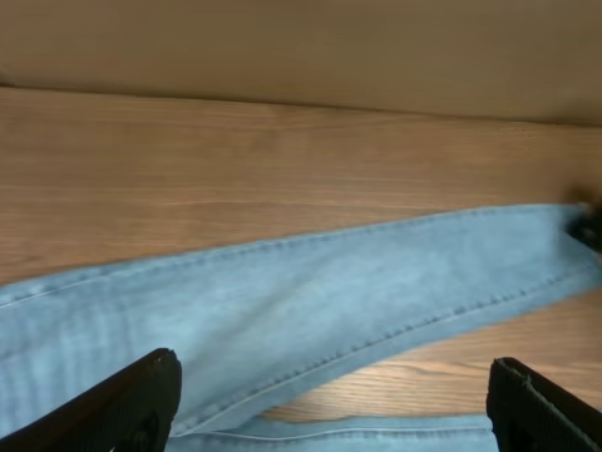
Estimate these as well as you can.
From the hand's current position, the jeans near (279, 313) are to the left.
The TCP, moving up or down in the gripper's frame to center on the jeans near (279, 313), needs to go 10 in down.
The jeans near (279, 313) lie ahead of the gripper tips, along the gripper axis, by 14 in.
